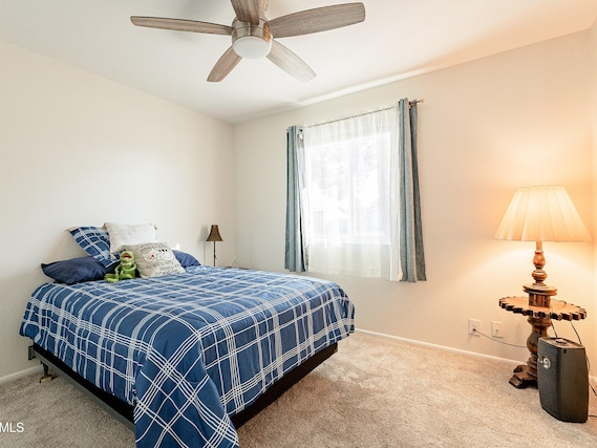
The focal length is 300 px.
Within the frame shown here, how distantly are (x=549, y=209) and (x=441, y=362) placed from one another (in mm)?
1425

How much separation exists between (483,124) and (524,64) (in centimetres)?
50

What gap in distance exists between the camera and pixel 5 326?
2.15 metres

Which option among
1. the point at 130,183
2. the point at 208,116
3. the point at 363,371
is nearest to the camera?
the point at 363,371

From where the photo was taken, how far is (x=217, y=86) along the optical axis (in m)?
3.05

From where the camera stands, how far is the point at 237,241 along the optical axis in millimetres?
4246

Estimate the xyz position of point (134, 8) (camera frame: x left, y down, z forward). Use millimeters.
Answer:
(1092, -1430, 1912)

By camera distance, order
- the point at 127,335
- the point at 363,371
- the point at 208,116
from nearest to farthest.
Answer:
the point at 127,335 < the point at 363,371 < the point at 208,116

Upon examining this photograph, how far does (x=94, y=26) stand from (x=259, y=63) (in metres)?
1.26

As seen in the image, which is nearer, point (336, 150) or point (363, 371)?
point (363, 371)

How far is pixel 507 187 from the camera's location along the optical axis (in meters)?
2.52

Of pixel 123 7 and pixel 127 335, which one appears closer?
pixel 127 335

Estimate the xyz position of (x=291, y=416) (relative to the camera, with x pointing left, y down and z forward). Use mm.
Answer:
(48, 1143, 1756)

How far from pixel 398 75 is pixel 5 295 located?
12.6 feet

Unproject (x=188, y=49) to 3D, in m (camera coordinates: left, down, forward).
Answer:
(0.90, -1.42, 2.37)

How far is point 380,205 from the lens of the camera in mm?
3043

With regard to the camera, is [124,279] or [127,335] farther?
[124,279]

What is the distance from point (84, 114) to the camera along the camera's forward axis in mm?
2653

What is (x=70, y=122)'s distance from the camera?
8.39ft

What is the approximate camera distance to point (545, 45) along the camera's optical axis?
7.87 feet

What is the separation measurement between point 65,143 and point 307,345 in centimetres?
267

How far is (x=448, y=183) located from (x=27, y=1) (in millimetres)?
3412

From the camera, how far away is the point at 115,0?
182 cm
